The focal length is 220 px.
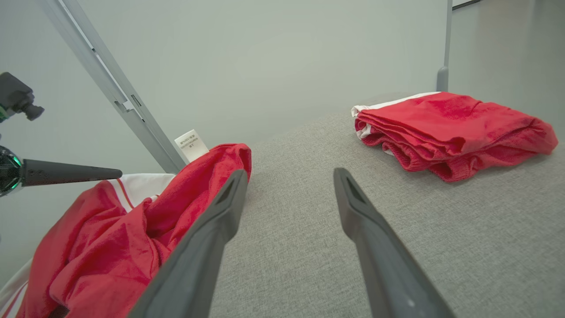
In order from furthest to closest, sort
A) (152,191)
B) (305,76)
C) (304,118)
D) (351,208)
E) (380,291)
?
(304,118), (305,76), (152,191), (351,208), (380,291)

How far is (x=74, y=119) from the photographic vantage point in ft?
1.934

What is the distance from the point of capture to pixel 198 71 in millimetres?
601

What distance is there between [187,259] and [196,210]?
203mm

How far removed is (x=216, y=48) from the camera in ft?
1.913

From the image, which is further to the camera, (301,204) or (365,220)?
(301,204)

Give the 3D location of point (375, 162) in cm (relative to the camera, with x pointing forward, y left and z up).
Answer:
(26.7, -11.6, -0.5)

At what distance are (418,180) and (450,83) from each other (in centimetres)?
97.5

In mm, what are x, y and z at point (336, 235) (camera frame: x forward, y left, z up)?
(204, -51, -72)

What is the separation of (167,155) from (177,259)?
72.5cm

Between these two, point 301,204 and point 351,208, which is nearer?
point 351,208

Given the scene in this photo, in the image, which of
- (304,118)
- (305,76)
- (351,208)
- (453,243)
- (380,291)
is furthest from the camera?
(304,118)

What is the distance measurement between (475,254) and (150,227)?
0.964 ft

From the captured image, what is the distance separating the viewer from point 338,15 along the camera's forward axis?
0.606 m

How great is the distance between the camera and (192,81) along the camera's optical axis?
0.611 m

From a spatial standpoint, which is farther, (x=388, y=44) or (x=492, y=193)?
(x=388, y=44)

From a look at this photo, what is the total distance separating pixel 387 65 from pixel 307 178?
0.625 m

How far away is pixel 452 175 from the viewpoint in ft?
0.678

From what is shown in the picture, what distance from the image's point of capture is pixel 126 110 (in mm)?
611

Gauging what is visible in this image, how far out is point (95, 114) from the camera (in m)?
0.597

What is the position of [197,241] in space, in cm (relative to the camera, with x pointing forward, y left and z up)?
(6.8, 2.6, -2.6)

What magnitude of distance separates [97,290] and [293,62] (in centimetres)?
64.1

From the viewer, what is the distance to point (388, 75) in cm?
72.5
